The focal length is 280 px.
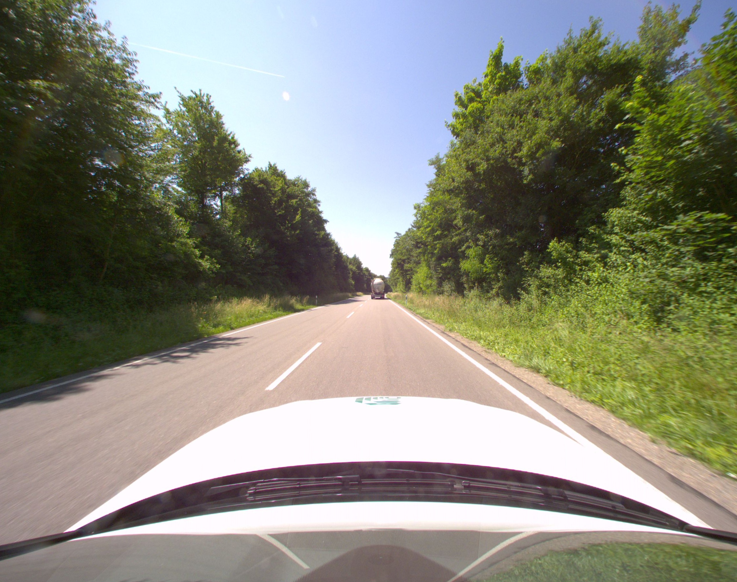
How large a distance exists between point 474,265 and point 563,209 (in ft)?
21.7

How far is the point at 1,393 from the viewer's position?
4.76m

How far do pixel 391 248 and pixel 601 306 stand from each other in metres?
57.9

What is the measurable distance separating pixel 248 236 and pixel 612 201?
30889 mm

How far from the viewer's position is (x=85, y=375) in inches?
219

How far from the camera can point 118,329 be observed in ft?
35.6

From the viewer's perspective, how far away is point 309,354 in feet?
22.6

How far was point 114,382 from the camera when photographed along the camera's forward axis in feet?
16.5

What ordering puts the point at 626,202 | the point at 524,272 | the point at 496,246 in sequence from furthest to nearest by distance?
the point at 496,246 → the point at 524,272 → the point at 626,202

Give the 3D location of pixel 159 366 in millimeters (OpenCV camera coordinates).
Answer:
(-4415, 1585, 6108)

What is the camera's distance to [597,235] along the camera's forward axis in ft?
31.4

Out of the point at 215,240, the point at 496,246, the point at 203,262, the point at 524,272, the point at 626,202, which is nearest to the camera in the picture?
the point at 626,202

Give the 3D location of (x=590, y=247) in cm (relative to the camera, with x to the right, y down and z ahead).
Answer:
(792, -153, 994)

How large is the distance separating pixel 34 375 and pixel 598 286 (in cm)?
1434

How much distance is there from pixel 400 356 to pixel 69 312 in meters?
11.8

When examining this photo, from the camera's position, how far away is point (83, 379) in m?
5.25

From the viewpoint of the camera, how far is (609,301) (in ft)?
25.5

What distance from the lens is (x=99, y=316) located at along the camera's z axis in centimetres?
1110

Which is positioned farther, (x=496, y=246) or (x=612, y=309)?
(x=496, y=246)

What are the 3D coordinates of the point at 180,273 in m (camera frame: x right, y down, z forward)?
(-11.22, -1.01, 17.15)

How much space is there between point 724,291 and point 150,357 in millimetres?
12415

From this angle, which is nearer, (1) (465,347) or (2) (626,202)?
(1) (465,347)

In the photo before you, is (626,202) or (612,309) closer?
(612,309)
